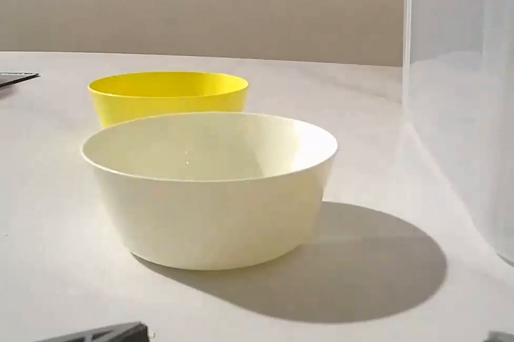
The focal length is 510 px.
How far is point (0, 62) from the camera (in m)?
0.820
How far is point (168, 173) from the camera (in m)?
0.285
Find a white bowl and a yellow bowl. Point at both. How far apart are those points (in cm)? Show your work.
White bowl: pixel (205, 191), depth ≈ 19.2 cm
Yellow bowl: pixel (121, 97), depth ≈ 33.0 cm
Gap in the image plane ≈ 10.6 cm
Depth gap = 33.0 - 19.2 = 13.8 cm
Distance = √(gap in the image plane² + depth gap²) = √(10.6² + 13.8²) = 17.4 cm
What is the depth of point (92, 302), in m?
0.195
